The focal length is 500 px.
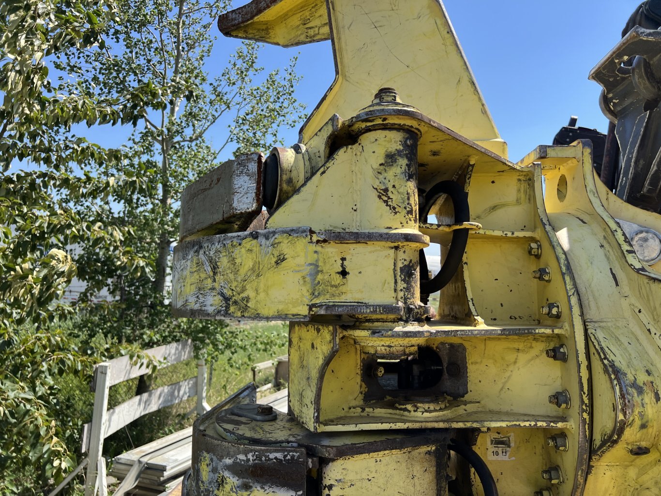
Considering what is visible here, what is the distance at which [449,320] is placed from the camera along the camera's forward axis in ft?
6.82

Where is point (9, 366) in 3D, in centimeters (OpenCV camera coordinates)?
(-208, 77, 323)

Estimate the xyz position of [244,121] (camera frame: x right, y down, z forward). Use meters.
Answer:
(-1.38, -2.02, 7.97)

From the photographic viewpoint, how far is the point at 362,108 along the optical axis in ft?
8.02

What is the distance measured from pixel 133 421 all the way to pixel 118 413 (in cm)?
135

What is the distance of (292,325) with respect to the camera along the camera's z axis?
2004 mm

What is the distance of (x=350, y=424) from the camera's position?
166 cm

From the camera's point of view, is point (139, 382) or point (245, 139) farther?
point (245, 139)

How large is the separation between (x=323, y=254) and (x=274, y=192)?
354 mm

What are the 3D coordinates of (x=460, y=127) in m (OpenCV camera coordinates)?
(0.60, -0.55, 2.29)

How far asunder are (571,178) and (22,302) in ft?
9.91

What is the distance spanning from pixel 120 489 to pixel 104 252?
6.46 ft

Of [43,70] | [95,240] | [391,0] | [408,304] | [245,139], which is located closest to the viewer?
[408,304]

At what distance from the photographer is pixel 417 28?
2330 millimetres

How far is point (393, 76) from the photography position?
7.80ft

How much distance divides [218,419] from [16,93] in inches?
83.4

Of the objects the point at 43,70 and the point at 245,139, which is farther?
the point at 245,139

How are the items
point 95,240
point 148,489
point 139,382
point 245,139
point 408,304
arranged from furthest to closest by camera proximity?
point 245,139 > point 139,382 > point 148,489 > point 95,240 > point 408,304

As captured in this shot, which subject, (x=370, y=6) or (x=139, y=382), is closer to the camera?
(x=370, y=6)

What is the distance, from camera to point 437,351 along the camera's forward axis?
190 cm

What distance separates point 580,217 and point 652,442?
2.97 ft

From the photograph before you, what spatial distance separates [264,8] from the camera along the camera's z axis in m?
2.78

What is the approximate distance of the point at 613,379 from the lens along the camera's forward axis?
5.12 ft
